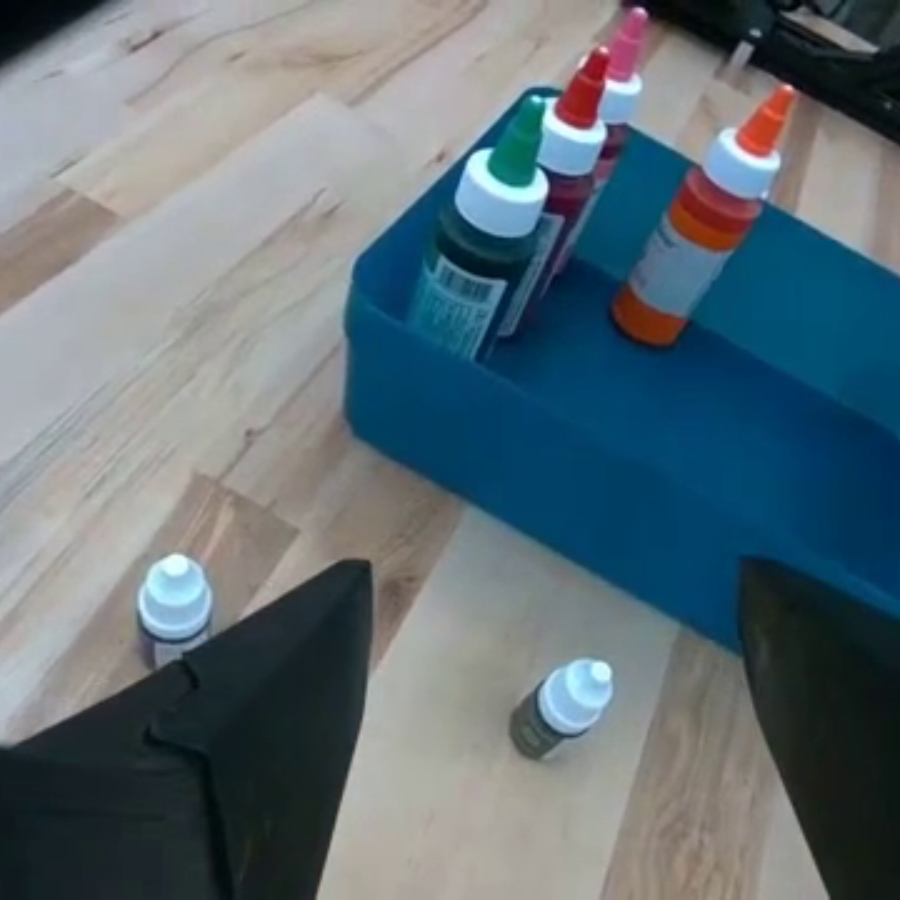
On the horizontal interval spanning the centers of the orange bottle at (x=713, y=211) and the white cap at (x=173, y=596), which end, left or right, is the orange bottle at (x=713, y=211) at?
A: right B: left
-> A
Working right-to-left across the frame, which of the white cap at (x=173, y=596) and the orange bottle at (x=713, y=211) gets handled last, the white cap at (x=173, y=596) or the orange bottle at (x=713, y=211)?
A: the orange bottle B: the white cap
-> B
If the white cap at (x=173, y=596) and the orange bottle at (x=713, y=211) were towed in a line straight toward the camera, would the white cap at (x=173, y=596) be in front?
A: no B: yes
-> B
